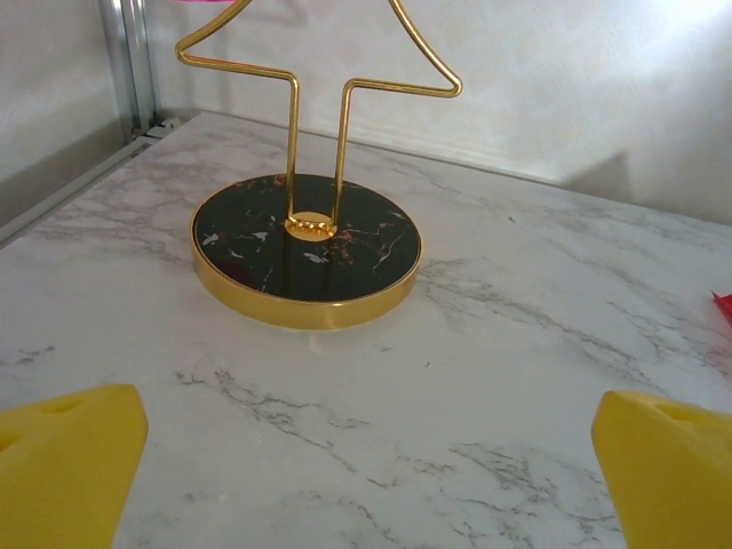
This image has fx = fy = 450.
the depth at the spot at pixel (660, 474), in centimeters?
7.4 centimeters
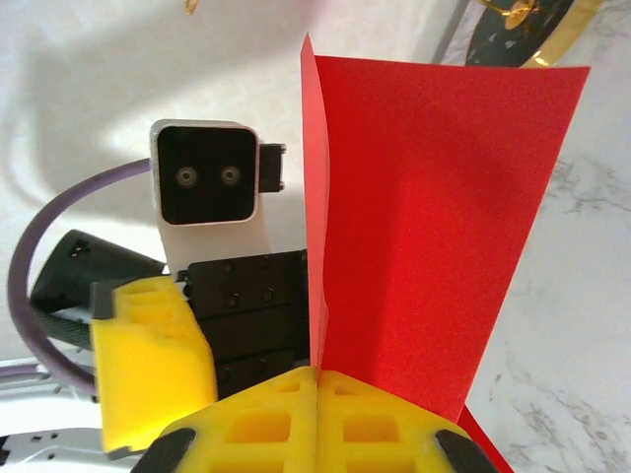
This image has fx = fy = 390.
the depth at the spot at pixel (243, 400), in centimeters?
7.3 centimeters
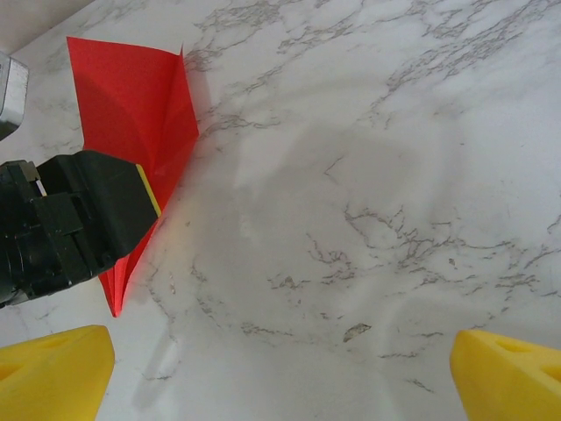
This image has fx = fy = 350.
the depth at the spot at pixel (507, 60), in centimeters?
17.2 centimeters
